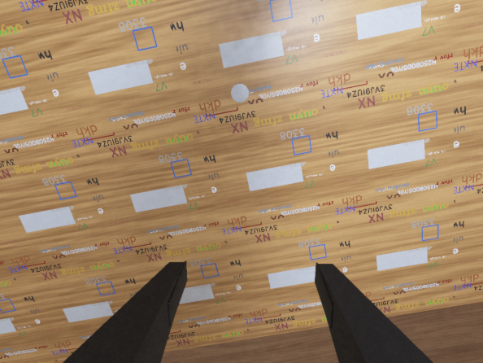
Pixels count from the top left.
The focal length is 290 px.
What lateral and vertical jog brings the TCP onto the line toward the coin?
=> Left by 1.6 cm, up by 8.8 cm.
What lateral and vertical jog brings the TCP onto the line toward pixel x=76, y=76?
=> Left by 23.4 cm, up by 11.0 cm.
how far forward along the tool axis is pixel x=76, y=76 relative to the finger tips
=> 27.3 cm.
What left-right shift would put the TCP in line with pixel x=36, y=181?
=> Left by 31.8 cm.
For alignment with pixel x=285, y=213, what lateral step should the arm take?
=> Right by 5.0 cm.
